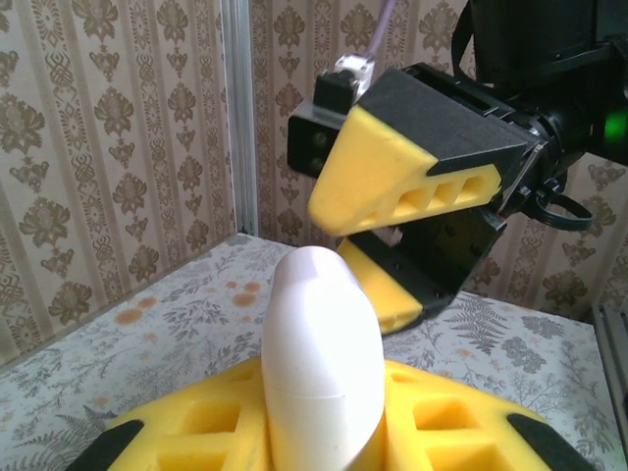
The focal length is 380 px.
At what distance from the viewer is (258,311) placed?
2.044 ft

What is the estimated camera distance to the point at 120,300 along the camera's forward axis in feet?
2.162

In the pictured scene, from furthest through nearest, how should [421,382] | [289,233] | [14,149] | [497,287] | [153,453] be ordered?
1. [289,233]
2. [497,287]
3. [14,149]
4. [421,382]
5. [153,453]

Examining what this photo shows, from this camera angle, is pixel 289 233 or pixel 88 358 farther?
pixel 289 233

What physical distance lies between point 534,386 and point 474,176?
0.487m

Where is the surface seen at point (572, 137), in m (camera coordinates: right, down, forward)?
(0.137, -0.053, 0.203)

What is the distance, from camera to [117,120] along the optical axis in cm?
59.9

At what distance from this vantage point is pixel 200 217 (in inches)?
32.30

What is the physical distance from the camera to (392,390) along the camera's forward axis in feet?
0.234

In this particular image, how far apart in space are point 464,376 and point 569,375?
5.73 inches

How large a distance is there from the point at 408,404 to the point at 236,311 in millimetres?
582

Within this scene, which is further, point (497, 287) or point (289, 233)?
point (289, 233)

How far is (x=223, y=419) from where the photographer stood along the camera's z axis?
0.221 ft

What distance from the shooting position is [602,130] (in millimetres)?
208

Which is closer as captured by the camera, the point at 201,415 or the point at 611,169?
the point at 201,415

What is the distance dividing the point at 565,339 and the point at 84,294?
0.759 m

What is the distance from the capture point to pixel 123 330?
0.572 meters

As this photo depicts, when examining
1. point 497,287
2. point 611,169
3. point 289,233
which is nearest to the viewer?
point 611,169

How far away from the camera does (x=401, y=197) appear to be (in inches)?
4.94

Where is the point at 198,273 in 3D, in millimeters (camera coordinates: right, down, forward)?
(-225, 70, 724)

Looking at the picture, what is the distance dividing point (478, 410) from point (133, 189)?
0.692m

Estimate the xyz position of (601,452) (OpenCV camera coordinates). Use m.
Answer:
(0.309, 0.235, 0.411)

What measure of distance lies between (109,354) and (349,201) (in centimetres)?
53.3
